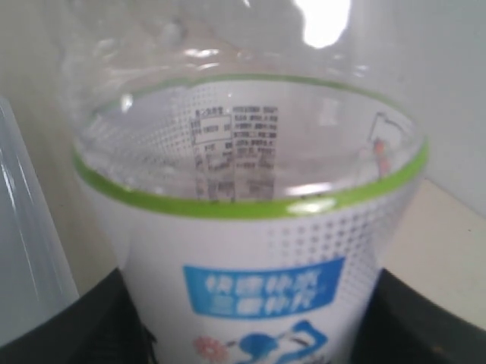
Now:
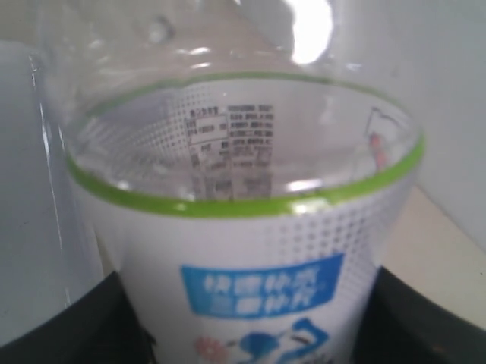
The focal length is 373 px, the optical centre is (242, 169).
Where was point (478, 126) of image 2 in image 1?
[437, 85]
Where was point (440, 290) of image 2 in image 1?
[426, 252]
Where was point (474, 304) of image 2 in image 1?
[464, 260]
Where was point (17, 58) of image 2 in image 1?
out of view
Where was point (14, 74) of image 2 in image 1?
out of view
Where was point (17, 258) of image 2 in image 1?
out of view
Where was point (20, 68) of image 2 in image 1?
out of view
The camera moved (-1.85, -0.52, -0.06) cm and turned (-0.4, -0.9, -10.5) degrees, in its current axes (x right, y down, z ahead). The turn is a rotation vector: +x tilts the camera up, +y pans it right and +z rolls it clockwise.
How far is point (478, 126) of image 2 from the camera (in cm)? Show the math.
Match in image 1: (437, 85)
Lens distortion: small
Corrected for the turn = (437, 85) rotated by (0.4, 0.9, 10.5) degrees = (457, 119)
Parallax in x = 457 − 478 = -21 px
Pixels from centre = 457 − 242 = 215 px
Depth = (focal length × move right − pixels from centre × move ahead) / parallax = (373 × (-1.85) − 215 × (-0.06)) / (-21) = (-690.05 − (-12.9)) / (-21) = -677.15 / (-21) = 32.2 cm
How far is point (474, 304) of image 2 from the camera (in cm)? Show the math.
Match in image 1: (464, 260)
Lens distortion: small
Corrected for the turn = (464, 260) rotated by (0.4, 0.9, 10.5) degrees = (451, 298)
Parallax in x = 451 − 474 = -23 px
Pixels from centre = 451 − 242 = 209 px
Depth = (focal length × move right − pixels from centre × move ahead) / parallax = (373 × (-1.85) − 209 × (-0.06)) / (-23) = (-690.05 − (-12.54)) / (-23) = -677.51 / (-23) = 29.5 cm
